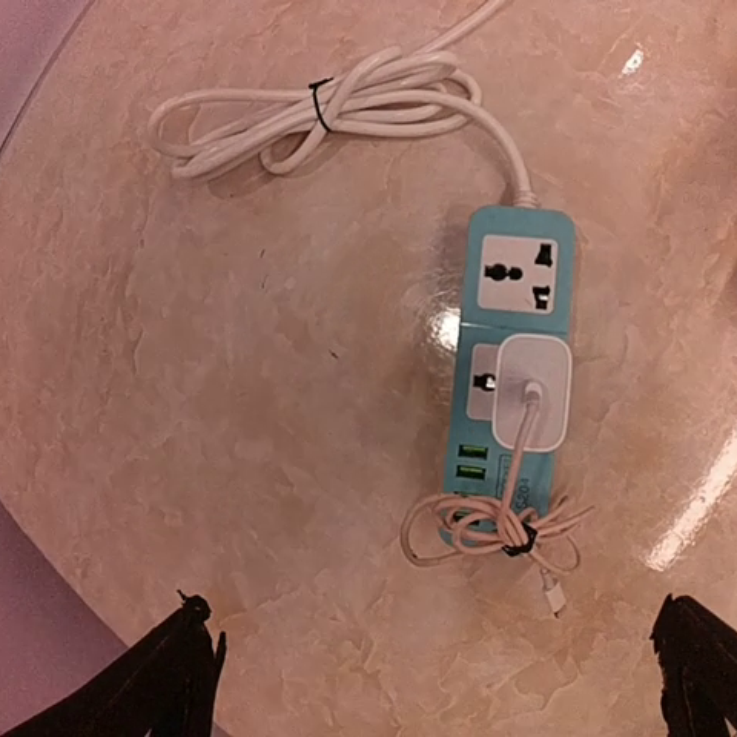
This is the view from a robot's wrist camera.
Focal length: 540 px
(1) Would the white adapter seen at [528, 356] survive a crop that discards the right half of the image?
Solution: no
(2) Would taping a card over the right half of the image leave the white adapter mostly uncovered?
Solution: no
